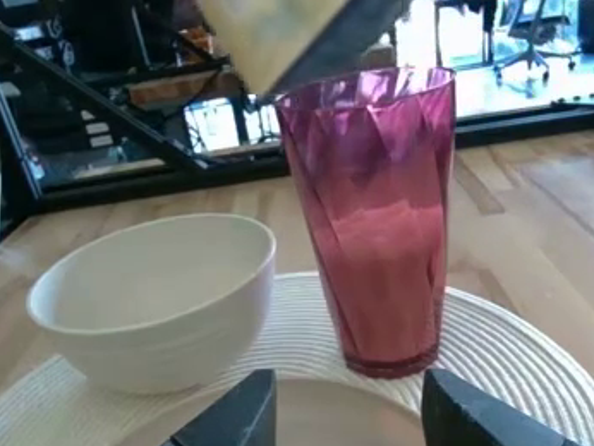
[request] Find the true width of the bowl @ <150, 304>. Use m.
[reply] 0.121 m wide.
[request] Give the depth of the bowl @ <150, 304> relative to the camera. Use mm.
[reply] Approximately 405 mm.
